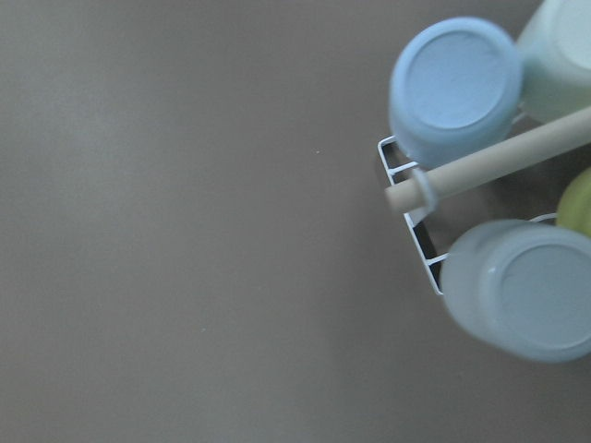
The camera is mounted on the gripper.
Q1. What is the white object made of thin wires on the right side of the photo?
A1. A wire rack

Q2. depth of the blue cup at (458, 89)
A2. 203 mm

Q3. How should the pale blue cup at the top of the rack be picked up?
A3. Grip it gently around its sides and lift it straight up, keeping clear of the rod and the neighbouring cup.

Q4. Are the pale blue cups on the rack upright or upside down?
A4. Upside down

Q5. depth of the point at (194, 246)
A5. 386 mm

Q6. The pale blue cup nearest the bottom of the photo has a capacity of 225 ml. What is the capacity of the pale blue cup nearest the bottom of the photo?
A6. 225 ml

